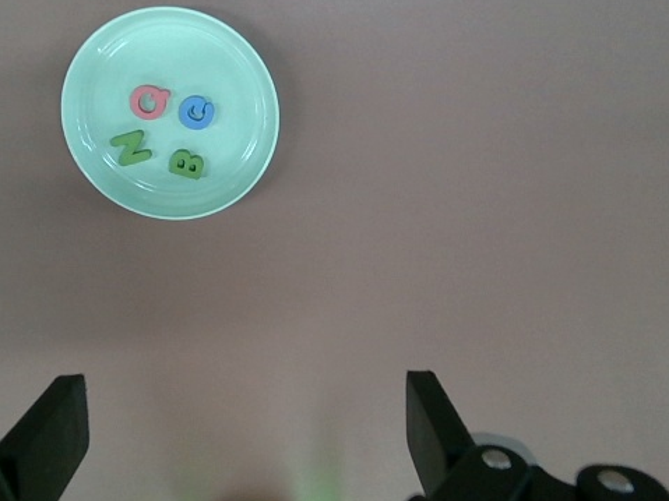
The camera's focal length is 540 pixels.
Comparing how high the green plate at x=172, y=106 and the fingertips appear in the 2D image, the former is higher.
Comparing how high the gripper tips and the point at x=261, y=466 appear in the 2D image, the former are higher.
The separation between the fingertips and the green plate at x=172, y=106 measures 39 cm.
